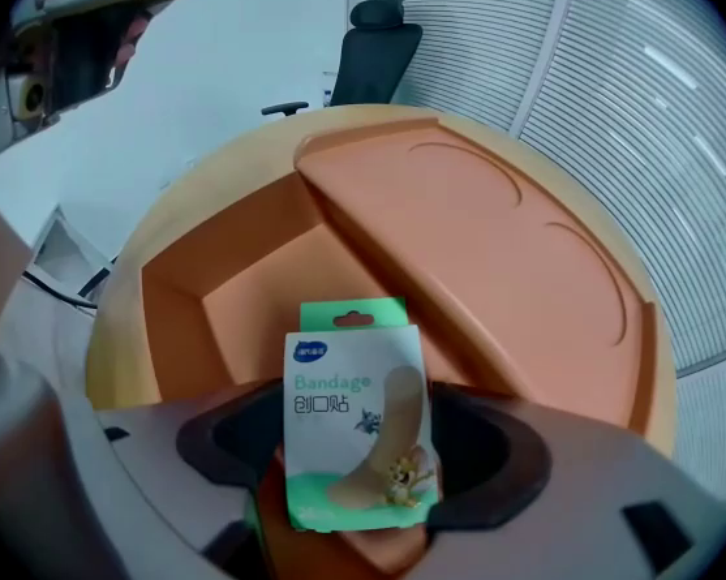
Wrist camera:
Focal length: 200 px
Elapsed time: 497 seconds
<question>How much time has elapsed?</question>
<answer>497 seconds</answer>
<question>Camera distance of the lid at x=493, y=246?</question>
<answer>approximately 0.083 metres</answer>
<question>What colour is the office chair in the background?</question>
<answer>Black</answer>
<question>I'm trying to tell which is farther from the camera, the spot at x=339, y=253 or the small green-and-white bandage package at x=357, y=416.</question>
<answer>the spot at x=339, y=253</answer>
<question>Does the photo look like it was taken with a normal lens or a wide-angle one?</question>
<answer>Wide-angle, with curved distortion</answer>
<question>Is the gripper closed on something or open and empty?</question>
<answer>Closed on a small box</answer>
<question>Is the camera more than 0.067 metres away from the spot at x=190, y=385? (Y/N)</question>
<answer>Y</answer>
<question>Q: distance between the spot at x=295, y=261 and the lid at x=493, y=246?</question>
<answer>approximately 0.138 metres</answer>
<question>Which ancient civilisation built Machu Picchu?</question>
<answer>The Inca built Machu Picchu in the 15th century.</answer>
